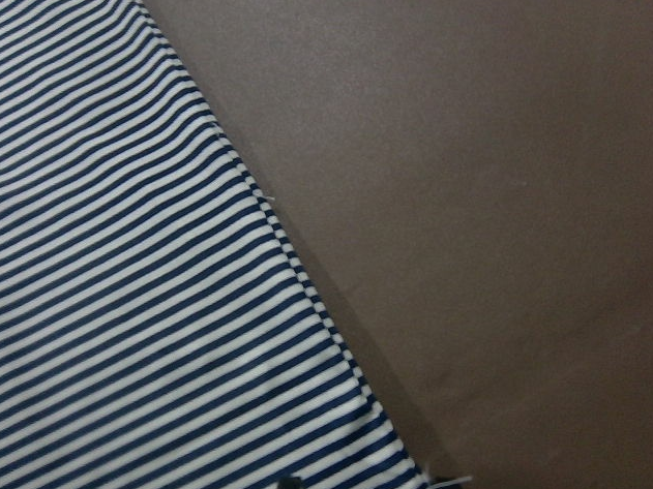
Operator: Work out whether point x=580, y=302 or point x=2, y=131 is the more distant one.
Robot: Of point x=580, y=302 and point x=2, y=131, the more distant from the viewpoint is point x=2, y=131.
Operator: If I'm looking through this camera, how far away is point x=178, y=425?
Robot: Measured from the camera, point x=178, y=425 is 6.6 inches away.
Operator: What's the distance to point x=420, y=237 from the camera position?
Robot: Point x=420, y=237 has a depth from the camera of 7.0 inches.
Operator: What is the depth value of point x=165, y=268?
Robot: The z-distance from the camera to point x=165, y=268 is 7.2 inches.
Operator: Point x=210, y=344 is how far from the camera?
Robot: The camera is separated from point x=210, y=344 by 6.8 inches.
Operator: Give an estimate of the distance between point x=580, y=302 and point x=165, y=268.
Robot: Point x=165, y=268 lies at a distance from point x=580, y=302 of about 5.9 inches.
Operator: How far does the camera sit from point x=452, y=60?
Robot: The picture puts point x=452, y=60 at a depth of 7.5 inches.
